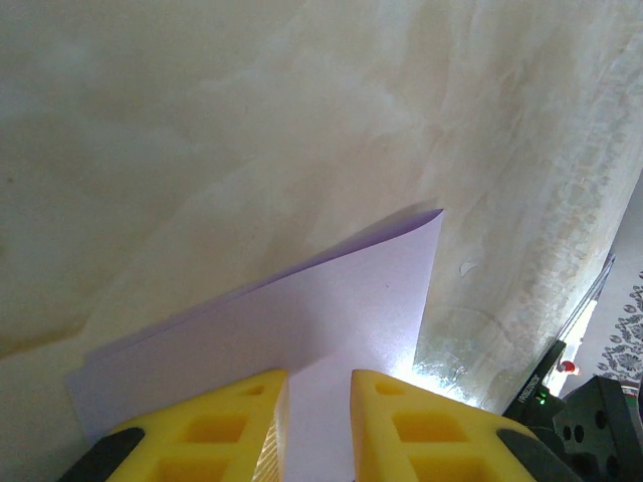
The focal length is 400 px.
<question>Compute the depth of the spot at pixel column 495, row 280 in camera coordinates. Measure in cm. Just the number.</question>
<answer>19.0</answer>
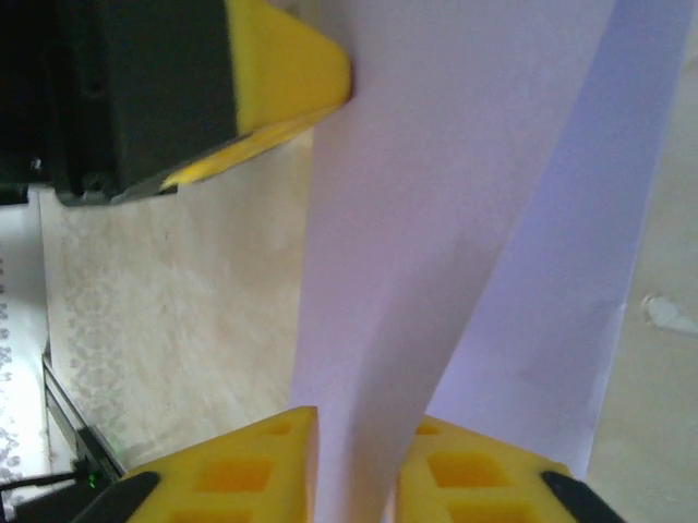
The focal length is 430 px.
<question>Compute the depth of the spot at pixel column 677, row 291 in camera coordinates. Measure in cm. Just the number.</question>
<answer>7.7</answer>
